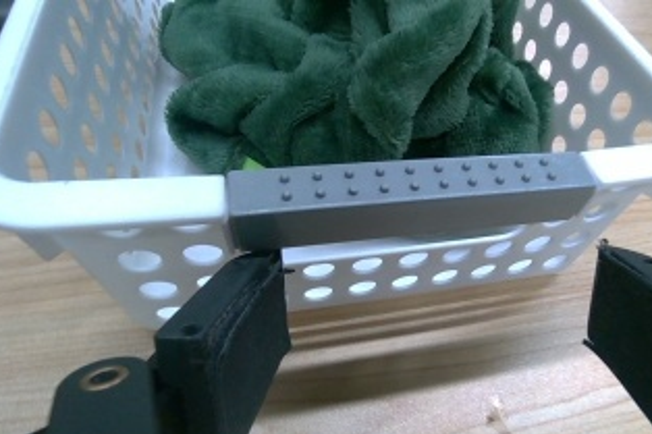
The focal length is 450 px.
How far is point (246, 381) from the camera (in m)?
0.07
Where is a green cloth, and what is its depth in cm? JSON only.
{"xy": [358, 71], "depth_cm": 13.6}
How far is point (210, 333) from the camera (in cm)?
6.4
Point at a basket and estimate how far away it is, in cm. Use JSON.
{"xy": [77, 196], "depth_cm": 8.1}
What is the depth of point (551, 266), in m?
0.17
